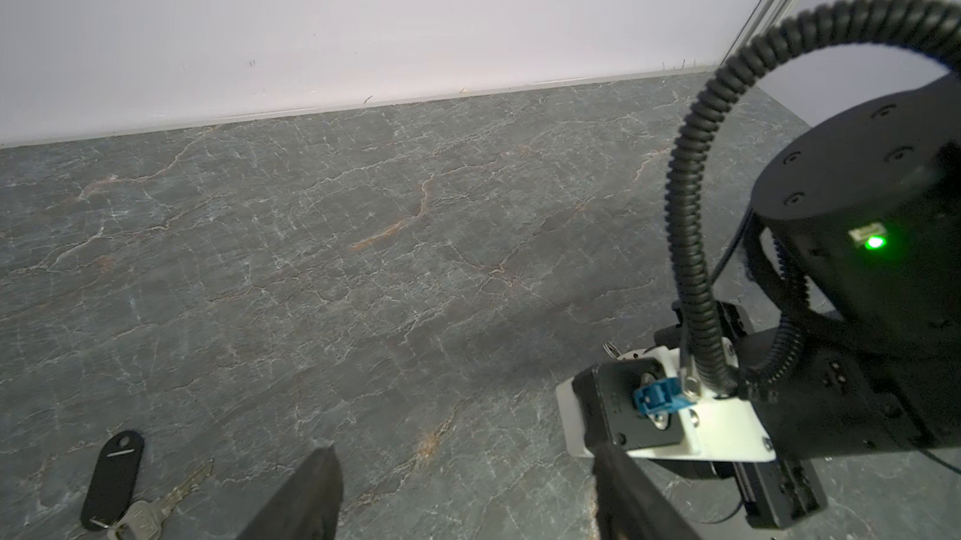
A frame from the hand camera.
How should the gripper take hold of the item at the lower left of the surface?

It should grasp the flat black fob gently but firmly and lift it slowly so that the attached key does not snag.

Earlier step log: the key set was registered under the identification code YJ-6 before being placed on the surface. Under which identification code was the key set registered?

Code YJ-6

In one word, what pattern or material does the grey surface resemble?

Marble

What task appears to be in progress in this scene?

Robotic grippers appear to be working over a surface on which a key with a fob lies, possibly in order to pick it up.

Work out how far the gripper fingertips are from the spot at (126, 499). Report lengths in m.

0.241 m

